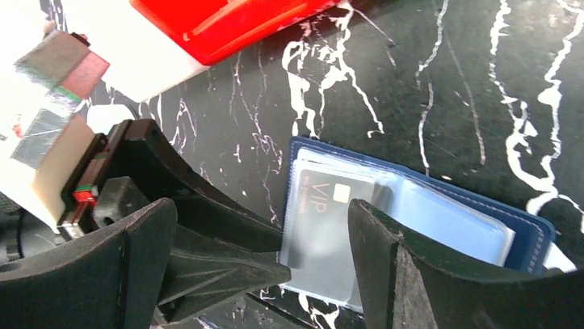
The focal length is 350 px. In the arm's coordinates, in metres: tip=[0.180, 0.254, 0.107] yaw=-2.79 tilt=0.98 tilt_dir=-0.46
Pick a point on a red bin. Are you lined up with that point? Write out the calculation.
Red bin: at (242, 8)
Spot straight below the gripper: (361, 173)
Error right in the image ≈ -0.064 m
Error up in the image ≈ 0.094 m
Image right, in the arm's axes = (cos(yaw), sin(yaw)) = (cos(-2.79), sin(-2.79)) = (-0.939, -0.344)
Image up, in the arm's axes = (-sin(yaw), cos(yaw)) = (0.344, -0.939)
Move = error right × image right + error up × image up = -0.064 × (-0.939, -0.344) + 0.094 × (0.344, -0.939) = (0.092, -0.066) m
Goal = tip + move = (0.180, 0.254) + (0.092, -0.066) = (0.272, 0.188) m
Distance to move = √(0.092² + (-0.066)²) = 0.113 m
Lined up (within 0.02 m)? 0.113 ≥ 0.02, so no
